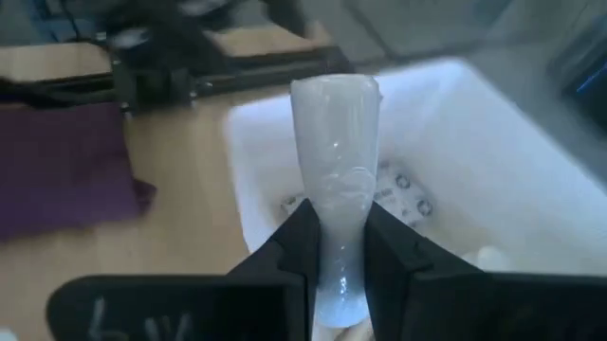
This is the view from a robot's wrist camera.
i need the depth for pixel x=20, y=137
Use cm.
Roughly 37.3 cm
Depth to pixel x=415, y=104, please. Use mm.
Roughly 380 mm
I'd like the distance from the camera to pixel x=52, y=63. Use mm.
Roughly 513 mm
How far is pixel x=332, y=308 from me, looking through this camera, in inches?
Roughly 3.9 in
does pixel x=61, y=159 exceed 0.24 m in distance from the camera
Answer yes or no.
Yes
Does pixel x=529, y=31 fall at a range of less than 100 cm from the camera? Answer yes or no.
No
